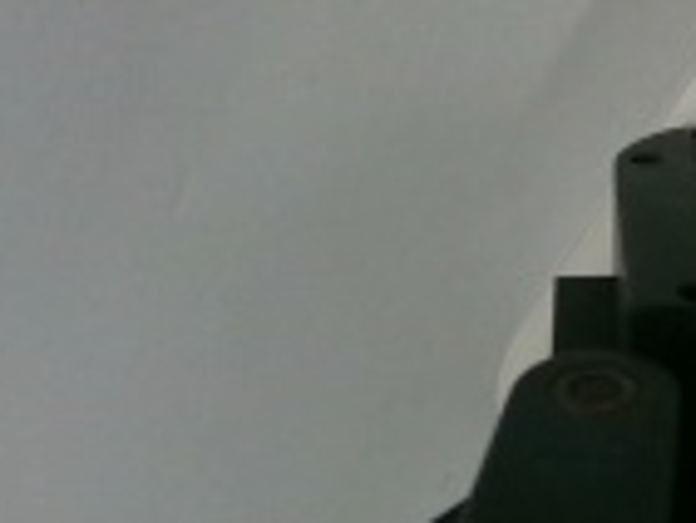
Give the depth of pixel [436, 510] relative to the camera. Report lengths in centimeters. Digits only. 16.1
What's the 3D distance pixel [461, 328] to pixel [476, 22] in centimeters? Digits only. 4.2
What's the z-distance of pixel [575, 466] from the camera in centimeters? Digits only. 6.4
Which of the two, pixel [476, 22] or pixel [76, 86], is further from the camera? pixel [76, 86]
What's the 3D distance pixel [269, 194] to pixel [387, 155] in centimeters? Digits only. 1.8
